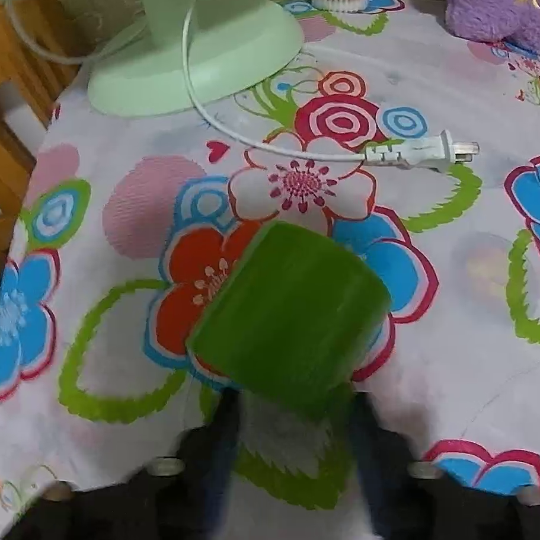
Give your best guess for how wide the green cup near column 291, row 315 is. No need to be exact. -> 5 centimeters
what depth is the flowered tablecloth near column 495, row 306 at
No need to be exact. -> 14 centimeters
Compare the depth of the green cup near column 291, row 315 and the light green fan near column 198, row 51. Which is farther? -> the light green fan
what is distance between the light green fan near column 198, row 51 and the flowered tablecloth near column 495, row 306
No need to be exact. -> 23 centimeters
